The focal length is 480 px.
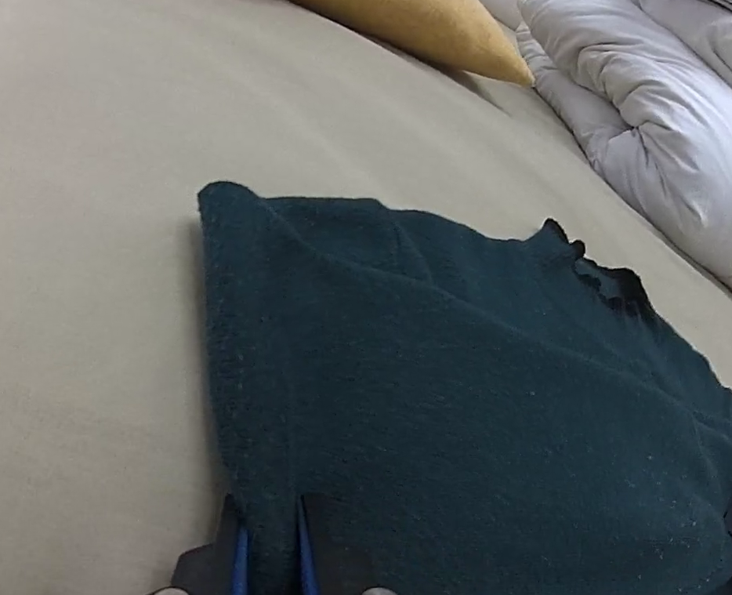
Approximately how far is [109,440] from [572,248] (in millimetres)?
269

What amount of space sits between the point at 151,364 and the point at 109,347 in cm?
1.3

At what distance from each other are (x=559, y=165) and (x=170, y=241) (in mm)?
424

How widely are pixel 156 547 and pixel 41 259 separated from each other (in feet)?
0.30

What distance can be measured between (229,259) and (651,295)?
0.36 meters

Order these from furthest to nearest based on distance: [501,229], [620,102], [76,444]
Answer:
[620,102] > [501,229] > [76,444]

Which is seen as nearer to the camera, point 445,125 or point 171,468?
point 171,468

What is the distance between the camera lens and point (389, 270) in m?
0.18

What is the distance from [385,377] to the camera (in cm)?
14.2

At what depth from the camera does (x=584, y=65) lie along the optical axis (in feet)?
2.02

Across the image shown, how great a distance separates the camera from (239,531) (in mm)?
91

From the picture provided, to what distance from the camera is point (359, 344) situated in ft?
0.48

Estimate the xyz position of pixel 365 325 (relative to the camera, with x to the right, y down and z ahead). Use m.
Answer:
(0.000, 0.009, 0.152)

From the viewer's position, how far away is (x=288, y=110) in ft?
0.82

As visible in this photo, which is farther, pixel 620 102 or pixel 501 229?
pixel 620 102

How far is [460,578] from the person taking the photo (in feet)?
0.37

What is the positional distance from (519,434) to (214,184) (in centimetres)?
13.5

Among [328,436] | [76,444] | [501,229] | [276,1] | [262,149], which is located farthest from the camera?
[276,1]

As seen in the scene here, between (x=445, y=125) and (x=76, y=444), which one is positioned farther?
(x=445, y=125)

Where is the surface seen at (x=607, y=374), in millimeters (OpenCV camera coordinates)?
(120, 31, 213)

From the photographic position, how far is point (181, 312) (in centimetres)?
13.2

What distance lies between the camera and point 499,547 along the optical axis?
124mm

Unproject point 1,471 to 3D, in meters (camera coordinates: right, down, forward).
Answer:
(-0.081, 0.037, 0.080)
